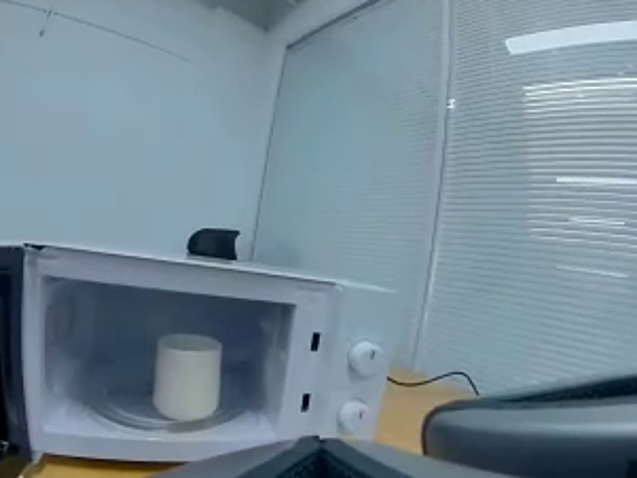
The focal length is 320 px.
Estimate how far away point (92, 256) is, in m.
0.290
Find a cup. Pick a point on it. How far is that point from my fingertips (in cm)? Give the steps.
Where the fingertips would meet: pixel (340, 423), depth ~ 11.0 cm
Cup: pixel (187, 375), depth ~ 36.5 cm
Forward = object depth - fingertip depth = 36.5 - 11.0 = 25.5 cm
Right of the fingertips ~ -16.9 cm
Down from the fingertips ~ 6.7 cm
Total distance = sqrt(forward**2 + right**2 + down**2) = sqrt(25.5**2 + (-16.9)**2 + 6.7**2) = 31.3 cm
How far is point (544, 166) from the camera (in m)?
0.818
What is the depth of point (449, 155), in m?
1.056
